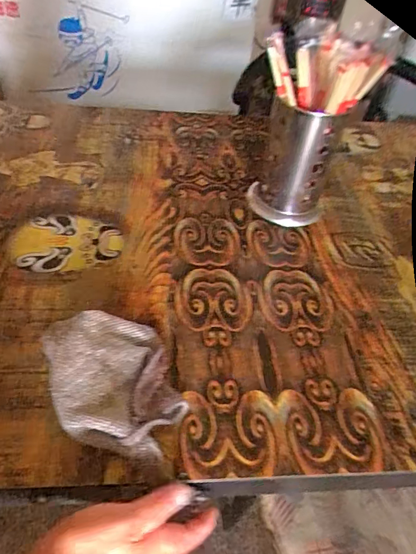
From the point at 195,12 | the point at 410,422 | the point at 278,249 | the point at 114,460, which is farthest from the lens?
the point at 195,12

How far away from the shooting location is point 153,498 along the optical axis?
308mm

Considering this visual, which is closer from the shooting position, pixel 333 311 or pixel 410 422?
pixel 410 422

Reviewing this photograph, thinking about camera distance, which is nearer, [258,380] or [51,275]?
[258,380]

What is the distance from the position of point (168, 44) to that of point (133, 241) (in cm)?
181.1

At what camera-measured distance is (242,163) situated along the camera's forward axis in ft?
2.413

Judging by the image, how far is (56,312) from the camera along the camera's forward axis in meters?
0.465

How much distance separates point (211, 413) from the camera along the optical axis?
403mm

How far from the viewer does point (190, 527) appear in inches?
12.98

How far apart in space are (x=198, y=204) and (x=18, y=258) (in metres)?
0.264

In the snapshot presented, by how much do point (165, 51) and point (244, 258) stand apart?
5.965ft

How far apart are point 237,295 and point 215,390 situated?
0.133 meters

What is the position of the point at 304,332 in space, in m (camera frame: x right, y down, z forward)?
(0.112, 0.064, 0.482)

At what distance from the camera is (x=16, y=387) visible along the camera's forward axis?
401mm

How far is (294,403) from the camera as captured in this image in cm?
41.8

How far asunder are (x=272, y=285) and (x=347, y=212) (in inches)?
8.73

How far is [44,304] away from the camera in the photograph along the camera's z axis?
0.471 meters

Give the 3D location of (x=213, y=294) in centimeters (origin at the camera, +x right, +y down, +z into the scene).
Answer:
(0.6, 2.2, 50.7)

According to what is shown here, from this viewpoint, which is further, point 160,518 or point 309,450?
point 309,450

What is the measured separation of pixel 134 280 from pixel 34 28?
2.037m

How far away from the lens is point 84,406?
0.355m

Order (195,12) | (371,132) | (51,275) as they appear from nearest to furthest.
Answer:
1. (51,275)
2. (371,132)
3. (195,12)

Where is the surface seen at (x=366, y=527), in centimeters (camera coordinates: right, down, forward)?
(23.5, 37.1, 61.8)
